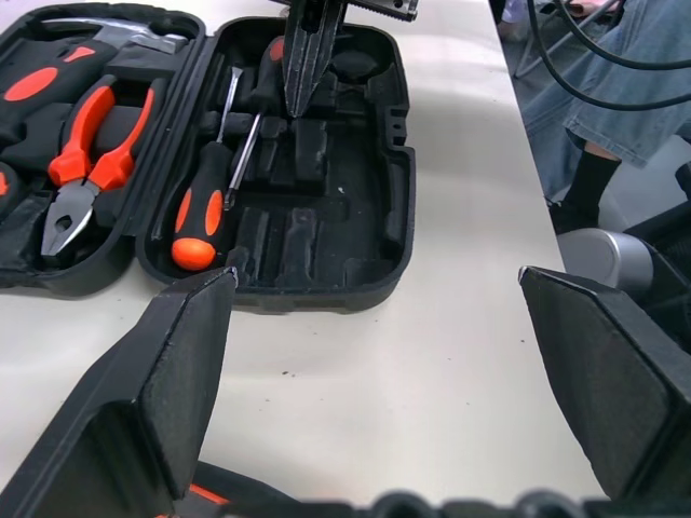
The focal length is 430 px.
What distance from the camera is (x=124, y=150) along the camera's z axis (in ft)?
0.812

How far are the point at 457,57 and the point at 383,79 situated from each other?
102 mm

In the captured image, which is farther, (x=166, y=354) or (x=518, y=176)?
(x=518, y=176)

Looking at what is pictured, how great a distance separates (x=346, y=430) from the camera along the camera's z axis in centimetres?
19.5

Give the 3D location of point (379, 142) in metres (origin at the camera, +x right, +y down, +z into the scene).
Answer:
(0.022, -0.074, 0.268)

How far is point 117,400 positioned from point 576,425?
0.079 metres

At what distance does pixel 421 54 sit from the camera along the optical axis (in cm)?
36.0

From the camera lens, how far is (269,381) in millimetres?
204

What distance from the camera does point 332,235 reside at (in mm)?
241

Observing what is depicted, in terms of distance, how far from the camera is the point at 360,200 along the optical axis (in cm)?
25.7

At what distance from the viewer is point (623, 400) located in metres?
0.067

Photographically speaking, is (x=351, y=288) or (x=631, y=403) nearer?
(x=631, y=403)

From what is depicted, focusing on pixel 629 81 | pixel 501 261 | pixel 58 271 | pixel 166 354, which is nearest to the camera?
pixel 166 354

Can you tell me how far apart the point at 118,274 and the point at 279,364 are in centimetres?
9.7

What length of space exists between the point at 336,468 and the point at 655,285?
1.212ft

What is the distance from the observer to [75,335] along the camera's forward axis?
0.207m

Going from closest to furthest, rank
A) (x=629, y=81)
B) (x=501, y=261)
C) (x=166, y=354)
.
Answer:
1. (x=166, y=354)
2. (x=501, y=261)
3. (x=629, y=81)

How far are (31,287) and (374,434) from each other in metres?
0.178

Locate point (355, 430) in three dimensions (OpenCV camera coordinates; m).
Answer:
(0.005, 0.078, 0.196)

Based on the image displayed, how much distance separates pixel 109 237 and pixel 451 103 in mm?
256

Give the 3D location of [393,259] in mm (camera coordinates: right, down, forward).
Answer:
(26, 0, 230)

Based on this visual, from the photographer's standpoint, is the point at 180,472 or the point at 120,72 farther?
the point at 120,72

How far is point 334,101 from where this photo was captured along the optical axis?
290mm
